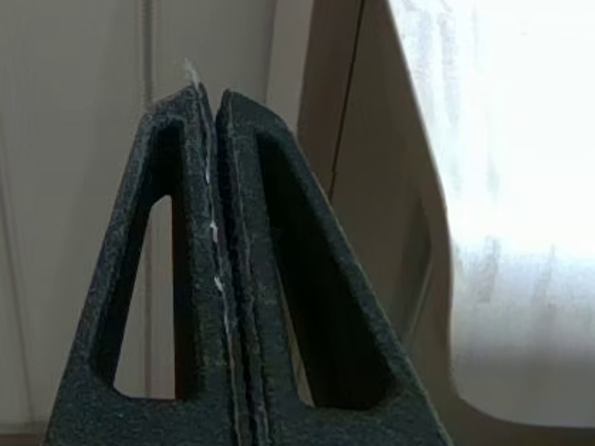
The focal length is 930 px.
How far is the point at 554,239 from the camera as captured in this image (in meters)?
0.336

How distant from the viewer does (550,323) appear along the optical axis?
0.341 metres

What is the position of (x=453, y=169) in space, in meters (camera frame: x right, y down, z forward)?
(0.055, -0.020, 0.346)

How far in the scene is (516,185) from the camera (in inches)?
13.62

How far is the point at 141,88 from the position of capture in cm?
64.2

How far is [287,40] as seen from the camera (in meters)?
0.578

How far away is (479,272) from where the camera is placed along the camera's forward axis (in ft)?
1.100

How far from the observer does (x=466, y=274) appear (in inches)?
13.21

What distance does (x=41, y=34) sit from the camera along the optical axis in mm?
596

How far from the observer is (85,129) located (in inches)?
26.15
